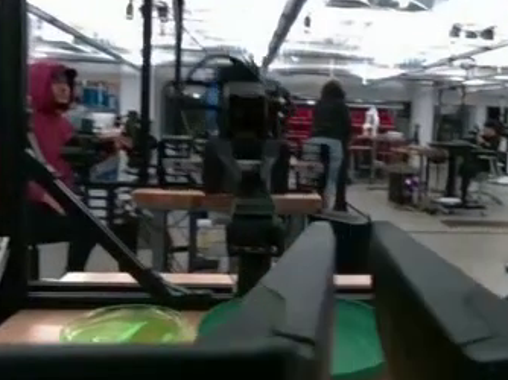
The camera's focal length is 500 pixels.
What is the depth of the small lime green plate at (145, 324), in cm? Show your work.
Real size ≈ 15.9 cm
Edges: (67, 325), (187, 325)
Size in pixels = 187 - 67 = 120 px
Distance from the camera = focal length * real size / size in pixels = 500 * 15.9 / 120 = 66.2 cm
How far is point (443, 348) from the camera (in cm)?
6.7
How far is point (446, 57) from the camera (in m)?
5.30
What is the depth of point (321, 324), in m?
0.07
